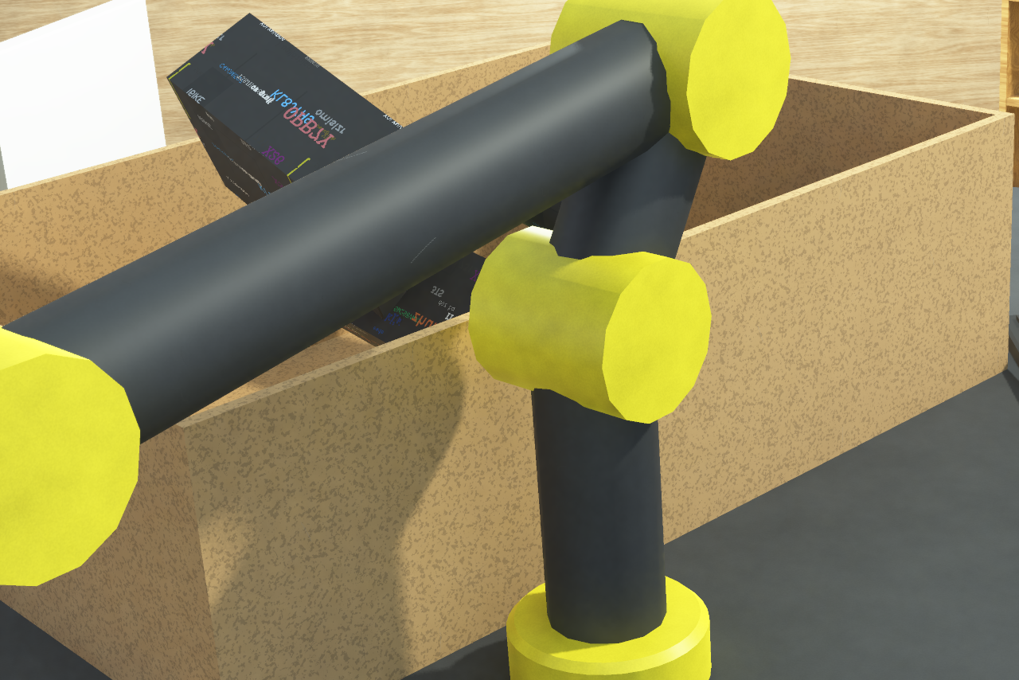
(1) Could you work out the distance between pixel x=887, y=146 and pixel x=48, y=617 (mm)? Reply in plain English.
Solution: About 610 millimetres, straight-line.
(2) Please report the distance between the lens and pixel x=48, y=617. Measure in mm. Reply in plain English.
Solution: It's 989 millimetres away.
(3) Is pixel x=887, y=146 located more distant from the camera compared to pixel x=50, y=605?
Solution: Yes.
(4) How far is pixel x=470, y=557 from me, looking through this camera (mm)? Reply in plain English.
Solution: Around 942 millimetres.
